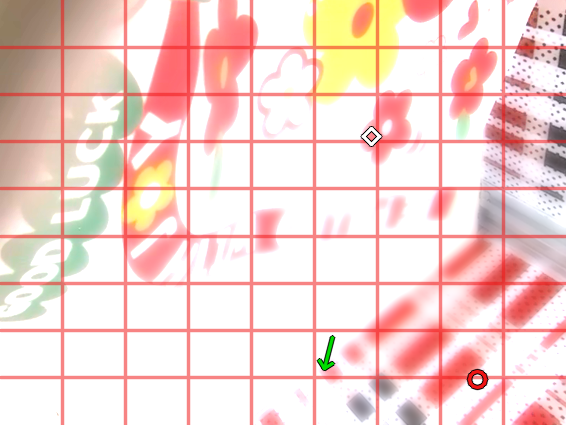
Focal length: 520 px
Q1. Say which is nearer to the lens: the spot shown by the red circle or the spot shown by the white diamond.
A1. spot shown by the white diamond

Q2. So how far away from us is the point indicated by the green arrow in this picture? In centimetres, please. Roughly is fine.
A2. 62

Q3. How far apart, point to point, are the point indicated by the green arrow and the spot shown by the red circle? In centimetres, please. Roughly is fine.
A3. 14

